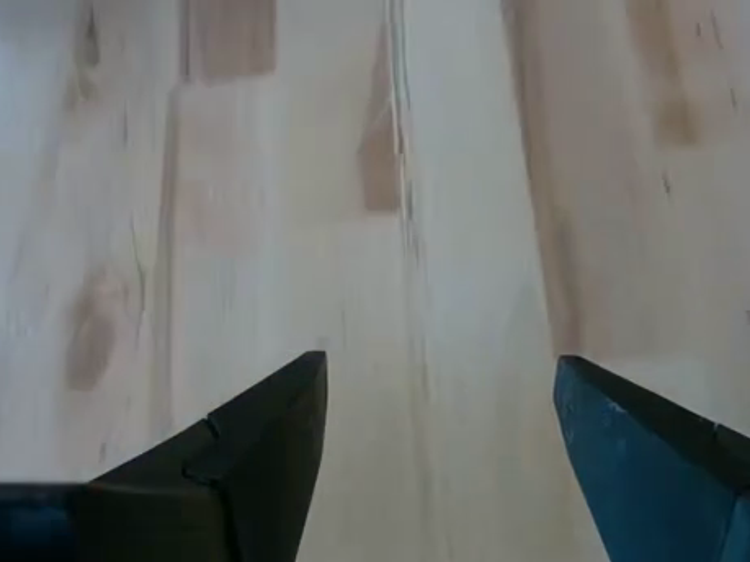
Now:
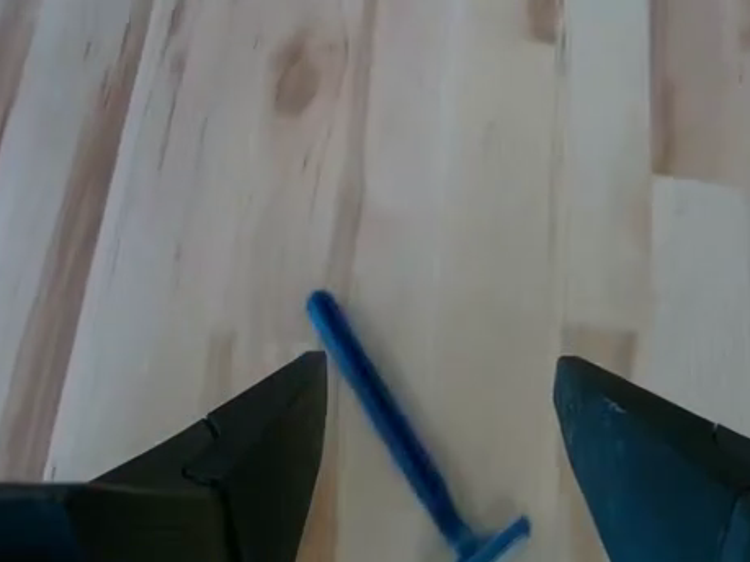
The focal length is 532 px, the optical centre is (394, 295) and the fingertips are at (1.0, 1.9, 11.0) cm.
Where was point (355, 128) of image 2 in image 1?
[158, 388]
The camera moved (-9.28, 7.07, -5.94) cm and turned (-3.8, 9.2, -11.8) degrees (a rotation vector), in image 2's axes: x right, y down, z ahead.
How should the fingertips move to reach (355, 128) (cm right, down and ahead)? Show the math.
In image 1: (158, 388)
Lens distortion: small
Without the rotation = (158, 388) rotated by (3.8, -9.2, 11.8) degrees = (37, 296)
Disparity in x = 37 - 355 = -318 px
Pixels from centre = 37 - 394 = -357 px
Depth = (focal length * move right - pixels from centre * move ahead) / disparity = (532 * (-9.28) - (-357) * (-5.94)) / (-318) = (-4936.96 - 2120.58) / (-318) = -7057.54 / (-318) = 22.2 cm
Right of the camera = (x - centre x) * depth / focal length = (355 - 394) * 22.2 / 532 = -1.6 cm
Down from the camera = (y - centre y) * depth / focal length = (128 - 295) * 22.2 / 532 = -7.0 cm
From the fingertips = (right, down, depth) - fingertips = (-1.6, -7.0, 22.2) - (1.0, 1.9, 11.0) = (-2.6, -8.9, 11.2) cm
Is that point where the fingertips would close? no
